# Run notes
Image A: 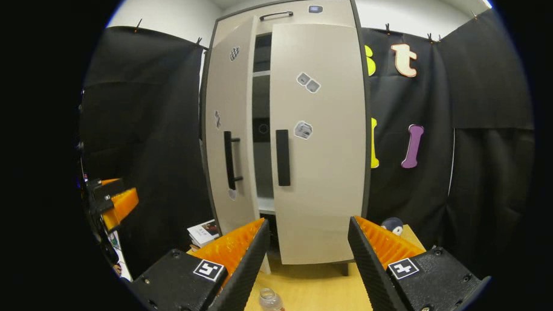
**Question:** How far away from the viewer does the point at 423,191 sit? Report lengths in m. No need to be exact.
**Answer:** approximately 0.87m

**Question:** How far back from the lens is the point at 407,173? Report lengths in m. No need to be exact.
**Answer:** approximately 0.89m

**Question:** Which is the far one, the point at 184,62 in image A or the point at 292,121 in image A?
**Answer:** the point at 184,62 in image A

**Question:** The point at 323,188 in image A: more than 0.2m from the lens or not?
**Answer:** yes

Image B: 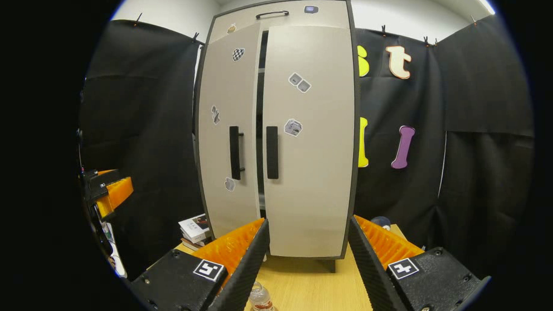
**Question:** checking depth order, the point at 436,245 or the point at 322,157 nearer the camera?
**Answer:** the point at 322,157

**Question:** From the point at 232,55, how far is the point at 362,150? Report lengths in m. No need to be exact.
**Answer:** approximately 0.87m

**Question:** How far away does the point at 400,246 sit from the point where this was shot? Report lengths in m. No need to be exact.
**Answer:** approximately 0.08m

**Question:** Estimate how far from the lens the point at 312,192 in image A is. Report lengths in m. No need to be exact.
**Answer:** approximately 0.47m

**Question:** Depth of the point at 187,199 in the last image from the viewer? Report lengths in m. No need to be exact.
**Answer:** approximately 1.06m

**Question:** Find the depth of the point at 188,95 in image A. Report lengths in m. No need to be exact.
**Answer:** approximately 0.98m

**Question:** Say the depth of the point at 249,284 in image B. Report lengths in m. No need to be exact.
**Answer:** approximately 0.08m

